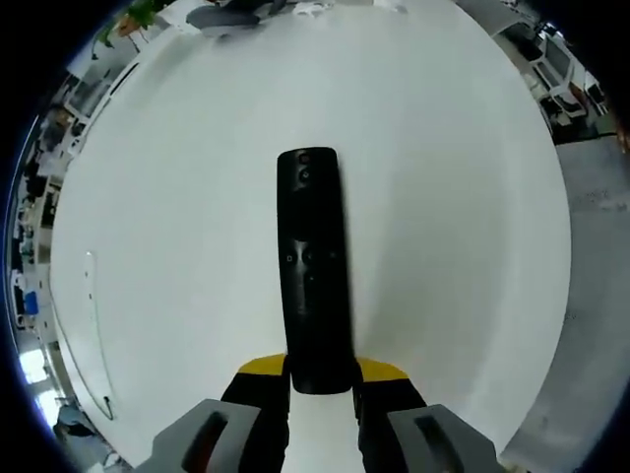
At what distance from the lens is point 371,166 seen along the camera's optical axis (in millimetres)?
126

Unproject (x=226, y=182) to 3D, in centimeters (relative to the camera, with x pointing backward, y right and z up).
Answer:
(-13.1, -7.1, 5.1)

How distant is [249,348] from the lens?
124mm

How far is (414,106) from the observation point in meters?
0.127

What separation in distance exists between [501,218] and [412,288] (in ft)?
0.317

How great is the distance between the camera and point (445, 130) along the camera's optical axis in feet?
0.408

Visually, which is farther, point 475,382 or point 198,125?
point 198,125

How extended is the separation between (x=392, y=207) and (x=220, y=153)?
0.436 feet

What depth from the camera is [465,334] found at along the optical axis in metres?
0.116

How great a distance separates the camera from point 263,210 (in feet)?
0.421

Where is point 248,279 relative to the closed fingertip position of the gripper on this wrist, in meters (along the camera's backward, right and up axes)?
(-0.002, -0.047, 0.034)

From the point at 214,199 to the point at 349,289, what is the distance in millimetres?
113

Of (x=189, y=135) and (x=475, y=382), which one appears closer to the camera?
(x=475, y=382)

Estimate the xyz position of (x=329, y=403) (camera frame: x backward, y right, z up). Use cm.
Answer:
(-11.9, 0.2, -10.6)

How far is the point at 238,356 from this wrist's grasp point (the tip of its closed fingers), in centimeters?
6.3

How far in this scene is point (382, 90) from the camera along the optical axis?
5.08 inches

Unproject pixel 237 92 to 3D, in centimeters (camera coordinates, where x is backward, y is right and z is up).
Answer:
(-13.7, -8.2, 14.9)

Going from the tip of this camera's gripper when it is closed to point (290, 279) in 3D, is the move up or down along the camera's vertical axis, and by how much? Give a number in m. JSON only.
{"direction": "up", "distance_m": 0.037}

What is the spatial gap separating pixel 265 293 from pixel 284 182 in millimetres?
68

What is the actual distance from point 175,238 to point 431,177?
0.195m

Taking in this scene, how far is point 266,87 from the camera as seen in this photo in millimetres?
135

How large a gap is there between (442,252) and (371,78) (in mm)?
156

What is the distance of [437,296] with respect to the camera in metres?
0.119

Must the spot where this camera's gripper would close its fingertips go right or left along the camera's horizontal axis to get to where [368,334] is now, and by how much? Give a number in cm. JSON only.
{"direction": "right", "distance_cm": 2.9}
